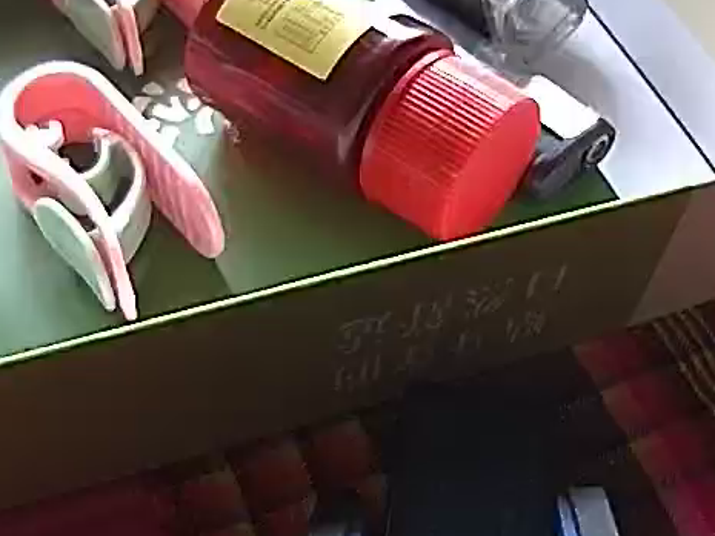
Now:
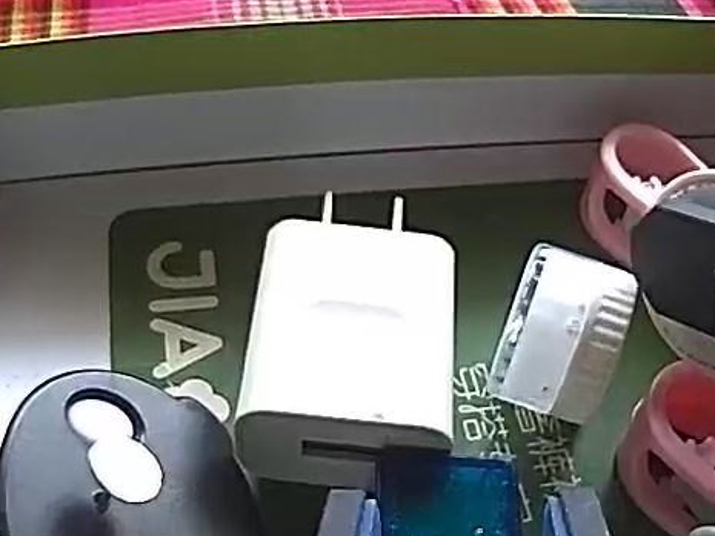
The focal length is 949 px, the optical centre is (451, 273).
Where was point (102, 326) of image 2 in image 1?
out of view
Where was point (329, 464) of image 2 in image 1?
out of view
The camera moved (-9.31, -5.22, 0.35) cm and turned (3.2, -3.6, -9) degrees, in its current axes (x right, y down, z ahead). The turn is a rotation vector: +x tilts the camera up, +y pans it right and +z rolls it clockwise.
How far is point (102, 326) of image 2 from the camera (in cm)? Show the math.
Match in image 1: out of view, so can't triangulate
Depth by eye ≈ 16.2 cm
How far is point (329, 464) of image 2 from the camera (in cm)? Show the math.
Match in image 1: out of view, so can't triangulate
Depth by eye ≈ 14.3 cm
